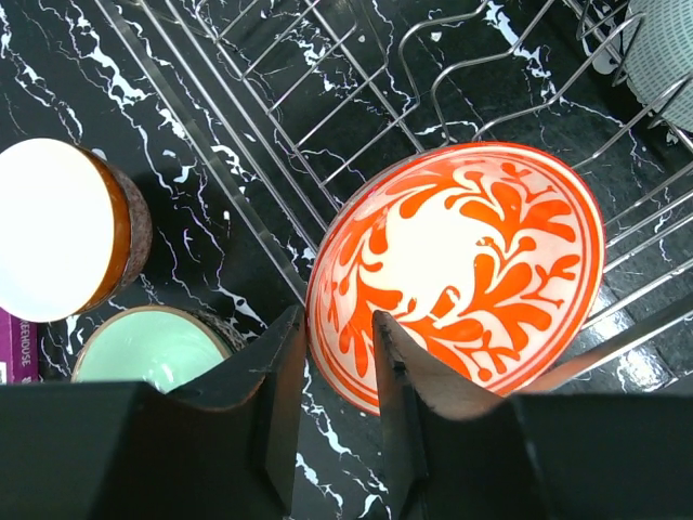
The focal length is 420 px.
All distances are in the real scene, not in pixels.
Prompt: From the point at (48,235), how far is the point at (505,385)? Roughly is fine.
Response: Between the point at (48,235) and the point at (505,385), the distance is 28 cm.

Prompt: Which is the far one, the point at (505,385) or the point at (15,198)?
Response: Seen from the camera, of the point at (505,385) and the point at (15,198) the further one is the point at (15,198).

Prompt: So how far away from us is the point at (48,235) in this picture? Roughly is fine.
Response: The z-distance from the camera to the point at (48,235) is 26 cm.

Prompt: Quick one: depth of the point at (657,336)? Roughly is fine.
Response: Looking through the camera, the point at (657,336) is about 25 cm away.

Prompt: Find which of the point at (579,17) and the point at (431,304) lies farther from the camera.
Response: Of the point at (579,17) and the point at (431,304), the more remote from the camera is the point at (579,17).

Prompt: From the camera, how far is the point at (593,261)? Roughly is fine.
Response: Measured from the camera, the point at (593,261) is 16 cm away.

